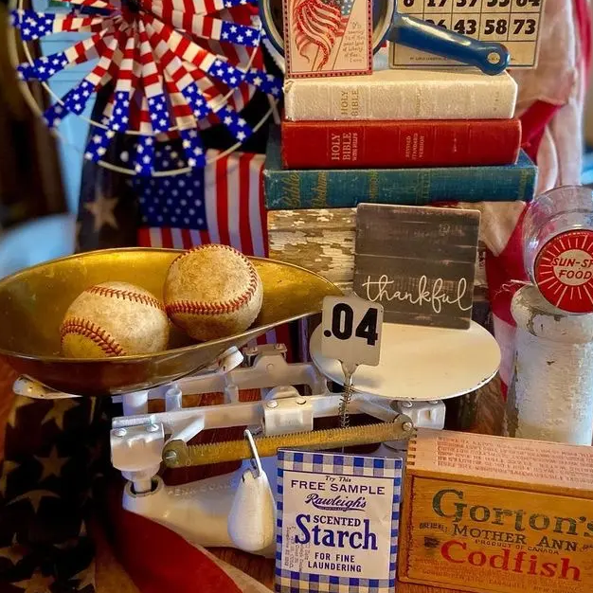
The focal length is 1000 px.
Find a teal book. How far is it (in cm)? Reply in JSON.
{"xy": [391, 184], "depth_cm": 80.7}
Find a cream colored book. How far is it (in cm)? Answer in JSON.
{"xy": [402, 96], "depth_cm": 79.7}
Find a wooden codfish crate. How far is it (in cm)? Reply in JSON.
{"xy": [515, 518], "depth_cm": 69.6}
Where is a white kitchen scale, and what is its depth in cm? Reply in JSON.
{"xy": [231, 374], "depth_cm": 78.1}
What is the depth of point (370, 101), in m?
0.799
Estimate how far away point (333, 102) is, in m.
0.801
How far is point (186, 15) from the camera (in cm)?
86.5
